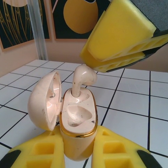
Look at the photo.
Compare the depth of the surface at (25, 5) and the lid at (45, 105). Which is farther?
The surface at (25, 5) is the more distant one.
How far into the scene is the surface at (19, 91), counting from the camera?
About 48.2 centimetres from the camera.
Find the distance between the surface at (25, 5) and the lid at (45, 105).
The distance is about 77.8 centimetres.
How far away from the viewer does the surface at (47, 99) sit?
It's about 8.3 centimetres away.
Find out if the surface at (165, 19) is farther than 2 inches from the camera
yes
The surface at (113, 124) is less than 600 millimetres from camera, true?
yes
